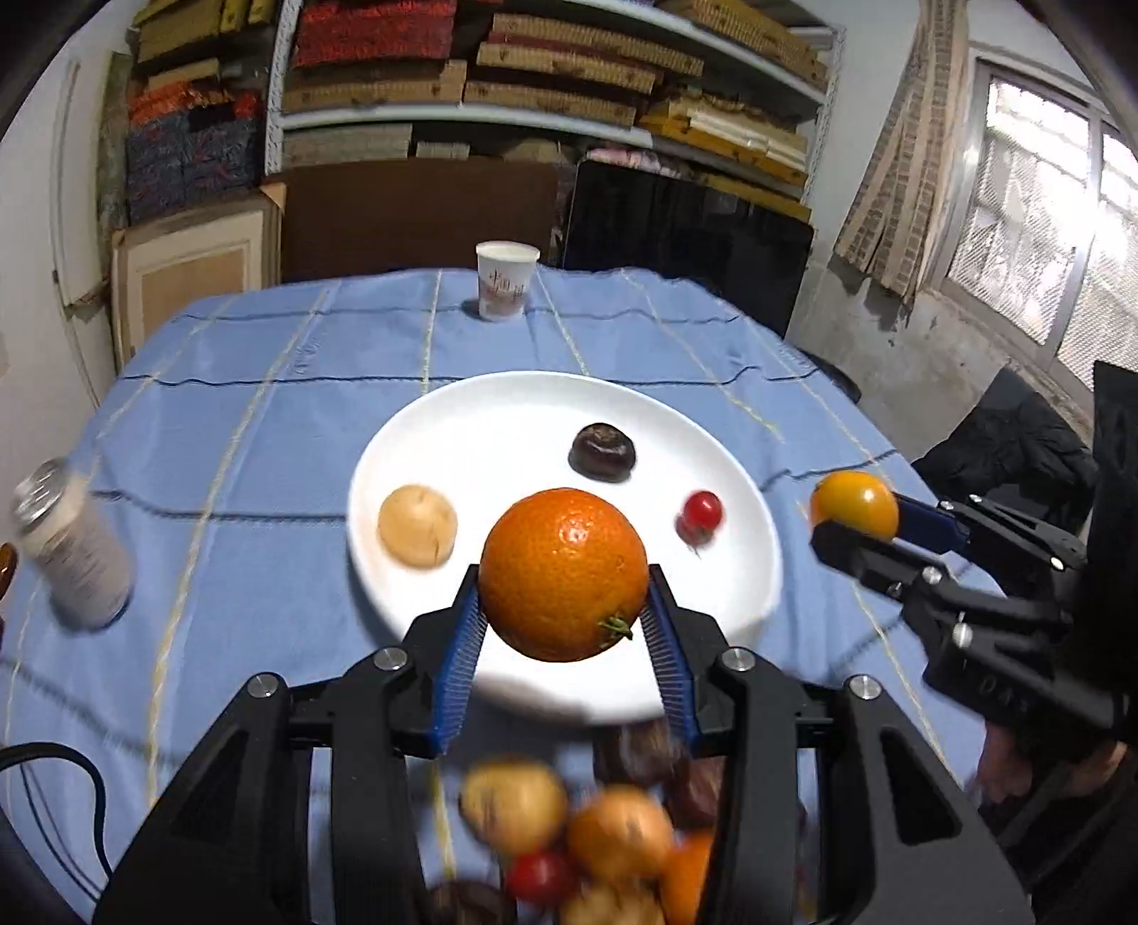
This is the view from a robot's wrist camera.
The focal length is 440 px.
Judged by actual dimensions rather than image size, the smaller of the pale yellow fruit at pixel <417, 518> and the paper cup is the pale yellow fruit.
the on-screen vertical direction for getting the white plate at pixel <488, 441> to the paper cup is up
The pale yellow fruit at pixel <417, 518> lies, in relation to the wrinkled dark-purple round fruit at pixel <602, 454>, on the left side of it in the image.
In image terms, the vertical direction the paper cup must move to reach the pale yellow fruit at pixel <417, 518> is down.
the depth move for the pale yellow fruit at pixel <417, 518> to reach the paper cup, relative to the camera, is farther
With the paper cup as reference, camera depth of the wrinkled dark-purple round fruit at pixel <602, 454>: closer.
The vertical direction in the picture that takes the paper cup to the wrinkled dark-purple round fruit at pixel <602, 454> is down.
